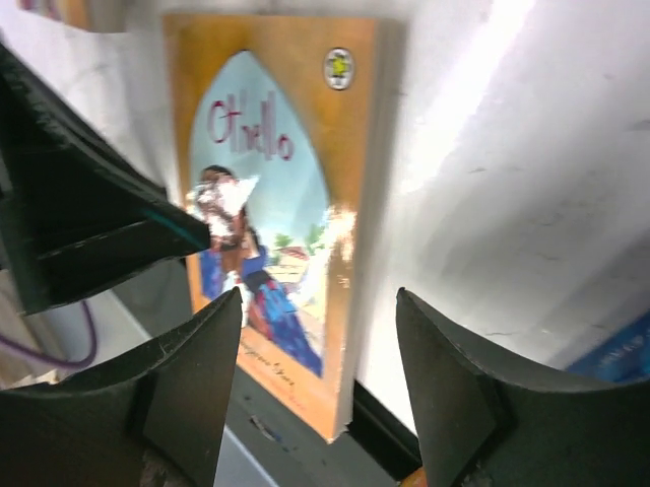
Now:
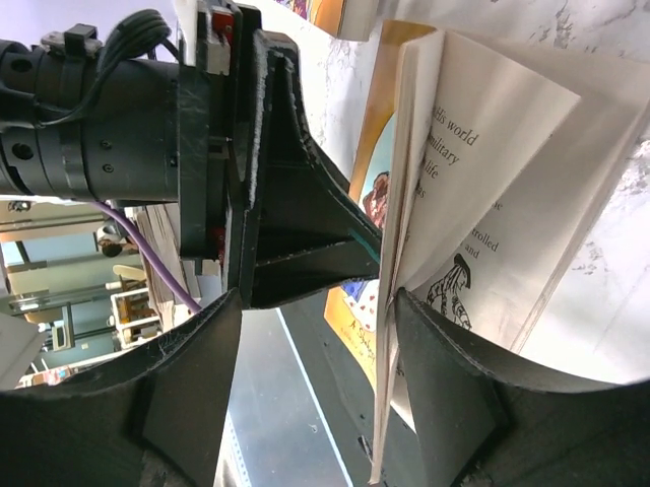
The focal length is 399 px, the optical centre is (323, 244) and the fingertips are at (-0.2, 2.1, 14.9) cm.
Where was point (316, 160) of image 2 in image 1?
[67, 140]
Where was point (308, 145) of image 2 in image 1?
[49, 125]
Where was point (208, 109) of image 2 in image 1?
out of view
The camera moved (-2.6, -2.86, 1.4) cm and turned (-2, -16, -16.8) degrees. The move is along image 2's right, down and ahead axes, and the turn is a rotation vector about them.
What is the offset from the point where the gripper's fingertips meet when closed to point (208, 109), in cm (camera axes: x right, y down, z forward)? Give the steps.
Match in image 1: out of view, so can't triangulate
Estimated depth ≈ 13.2 cm
Right of the camera = (x - centre x) × depth / focal length = (208 - 323) × 13.2 / 399 = -3.8 cm
Down from the camera = (y - centre y) × depth / focal length = (109 - 244) × 13.2 / 399 = -4.5 cm
Offset = (right, down, depth) - fingertips = (-3.8, -4.5, 13.2) - (-0.2, 2.1, 14.9) = (-3.6, -6.6, -1.7) cm
Between the fingers? no
